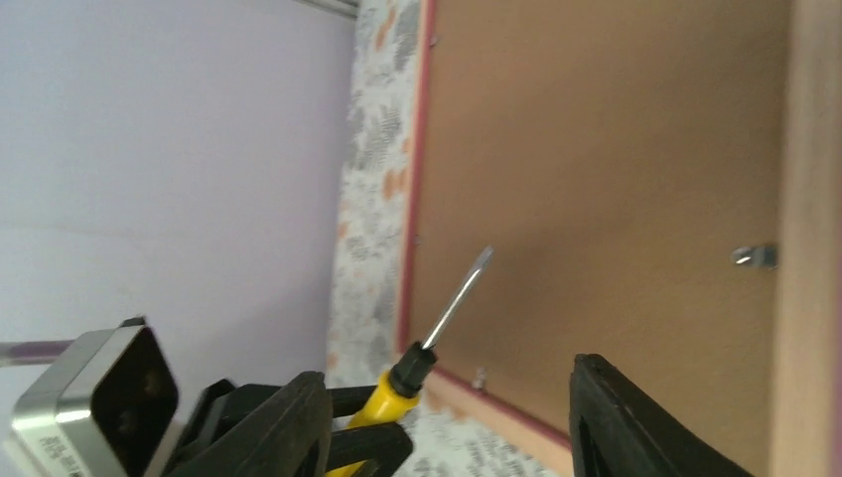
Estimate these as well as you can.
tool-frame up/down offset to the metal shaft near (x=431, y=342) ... down by 34 millimetres
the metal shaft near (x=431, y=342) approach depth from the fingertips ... 61 millimetres
